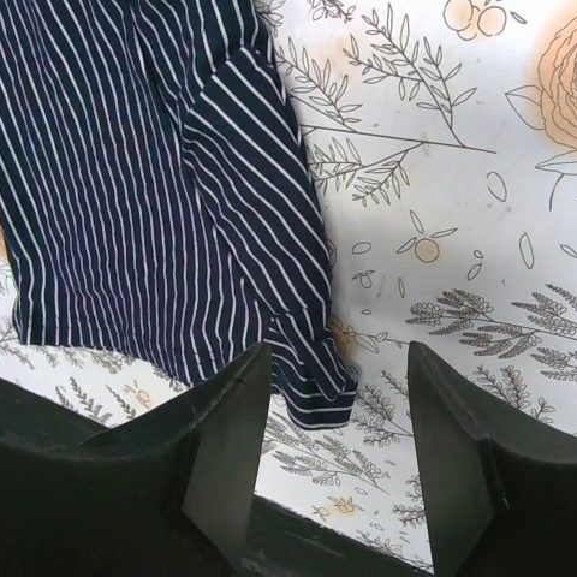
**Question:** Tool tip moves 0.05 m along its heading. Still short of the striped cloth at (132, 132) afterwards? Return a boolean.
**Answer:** True

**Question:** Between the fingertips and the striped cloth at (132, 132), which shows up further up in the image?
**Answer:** The striped cloth at (132, 132) is further up in the image.

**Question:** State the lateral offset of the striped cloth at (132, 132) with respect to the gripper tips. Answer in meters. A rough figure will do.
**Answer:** Should be 0.09 m left.

